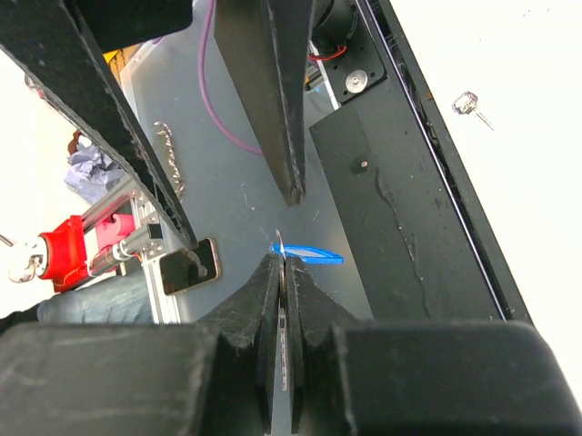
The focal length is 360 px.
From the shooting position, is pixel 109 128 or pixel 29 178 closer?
pixel 109 128

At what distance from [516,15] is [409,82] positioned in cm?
11.7

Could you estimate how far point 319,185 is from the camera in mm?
490

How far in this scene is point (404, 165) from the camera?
419 millimetres

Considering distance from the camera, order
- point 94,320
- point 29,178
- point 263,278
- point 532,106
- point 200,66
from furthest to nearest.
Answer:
1. point 29,178
2. point 94,320
3. point 200,66
4. point 532,106
5. point 263,278

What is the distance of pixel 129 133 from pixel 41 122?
2.82 meters

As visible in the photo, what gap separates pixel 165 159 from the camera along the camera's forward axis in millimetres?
683

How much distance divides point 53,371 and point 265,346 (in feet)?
0.17

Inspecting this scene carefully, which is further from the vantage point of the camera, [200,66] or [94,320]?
[94,320]

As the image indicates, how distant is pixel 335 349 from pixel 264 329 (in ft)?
0.13

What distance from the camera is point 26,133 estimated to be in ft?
7.35

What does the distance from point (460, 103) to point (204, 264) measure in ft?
1.46

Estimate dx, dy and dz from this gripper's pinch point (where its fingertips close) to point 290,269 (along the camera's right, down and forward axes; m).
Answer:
(0.003, -0.001, -0.028)

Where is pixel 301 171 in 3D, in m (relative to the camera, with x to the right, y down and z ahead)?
(0.004, -0.016, 0.125)

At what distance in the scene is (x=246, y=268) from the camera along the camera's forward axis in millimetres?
560

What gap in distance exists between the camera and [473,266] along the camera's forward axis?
0.37m

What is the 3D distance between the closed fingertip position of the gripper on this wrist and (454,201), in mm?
305

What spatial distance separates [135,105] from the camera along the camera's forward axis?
2.526ft

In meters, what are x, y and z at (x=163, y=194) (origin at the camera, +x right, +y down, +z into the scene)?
(-0.039, -0.007, 0.110)

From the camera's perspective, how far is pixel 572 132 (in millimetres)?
327

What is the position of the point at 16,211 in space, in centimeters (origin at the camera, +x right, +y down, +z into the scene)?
(-157.2, -3.2, 204.2)

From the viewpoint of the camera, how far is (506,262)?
1.170 ft

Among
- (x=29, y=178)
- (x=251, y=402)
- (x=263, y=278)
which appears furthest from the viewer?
(x=29, y=178)

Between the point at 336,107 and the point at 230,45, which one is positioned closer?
the point at 230,45

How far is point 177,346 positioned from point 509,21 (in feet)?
1.49

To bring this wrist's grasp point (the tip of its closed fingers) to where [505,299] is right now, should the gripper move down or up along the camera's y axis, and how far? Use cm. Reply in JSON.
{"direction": "down", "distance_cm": 6.5}

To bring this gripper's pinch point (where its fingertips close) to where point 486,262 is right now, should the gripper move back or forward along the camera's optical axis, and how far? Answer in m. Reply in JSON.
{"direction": "forward", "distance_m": 0.220}
